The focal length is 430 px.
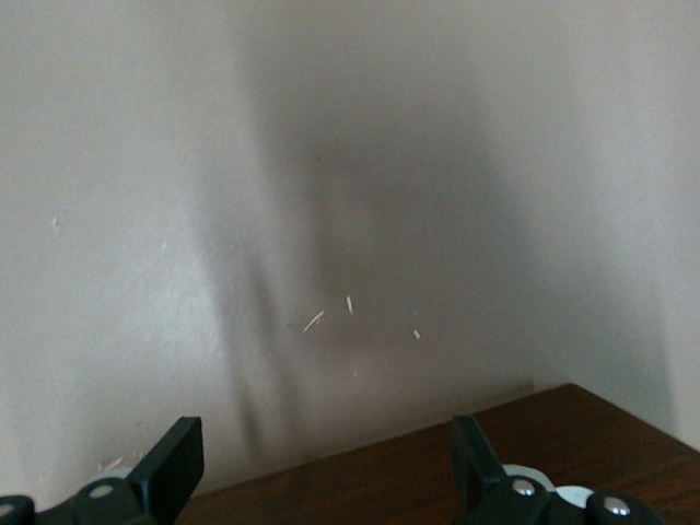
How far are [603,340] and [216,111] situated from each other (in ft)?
0.960

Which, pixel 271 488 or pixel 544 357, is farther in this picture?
pixel 544 357

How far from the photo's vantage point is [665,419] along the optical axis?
0.309 meters

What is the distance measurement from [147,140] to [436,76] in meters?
0.172

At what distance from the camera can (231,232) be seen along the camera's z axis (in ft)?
0.799

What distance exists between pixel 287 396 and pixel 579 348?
200 millimetres

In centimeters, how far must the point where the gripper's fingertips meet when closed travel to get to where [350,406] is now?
10.5

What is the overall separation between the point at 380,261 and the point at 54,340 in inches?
7.46

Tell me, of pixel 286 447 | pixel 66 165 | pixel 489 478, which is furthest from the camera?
pixel 286 447

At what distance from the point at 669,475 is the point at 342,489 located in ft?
0.521

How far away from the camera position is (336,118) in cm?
24.8

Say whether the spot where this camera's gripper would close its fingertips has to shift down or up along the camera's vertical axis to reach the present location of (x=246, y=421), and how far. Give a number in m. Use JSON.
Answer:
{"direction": "down", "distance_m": 0.031}

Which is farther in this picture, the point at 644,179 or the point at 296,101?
the point at 644,179

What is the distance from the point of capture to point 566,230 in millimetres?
281

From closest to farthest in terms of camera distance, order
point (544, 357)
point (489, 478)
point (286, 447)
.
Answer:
point (489, 478), point (286, 447), point (544, 357)

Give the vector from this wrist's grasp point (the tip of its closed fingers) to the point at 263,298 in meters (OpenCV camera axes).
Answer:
(-0.043, -0.044, 0.086)

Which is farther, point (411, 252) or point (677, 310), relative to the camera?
point (677, 310)

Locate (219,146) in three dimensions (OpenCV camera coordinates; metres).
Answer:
(-0.076, -0.068, 0.238)

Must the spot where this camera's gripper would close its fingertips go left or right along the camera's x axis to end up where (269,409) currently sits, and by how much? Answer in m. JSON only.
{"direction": "left", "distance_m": 0.041}

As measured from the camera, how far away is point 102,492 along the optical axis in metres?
0.103

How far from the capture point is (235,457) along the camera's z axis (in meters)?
0.256

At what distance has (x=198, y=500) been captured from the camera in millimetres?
244

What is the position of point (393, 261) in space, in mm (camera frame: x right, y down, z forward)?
(25, -3, 262)

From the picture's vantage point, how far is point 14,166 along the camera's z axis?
0.221 meters

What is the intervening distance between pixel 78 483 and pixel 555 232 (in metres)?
0.330

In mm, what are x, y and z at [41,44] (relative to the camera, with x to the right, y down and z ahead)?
(-161, -115, 218)

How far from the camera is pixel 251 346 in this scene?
25.2cm
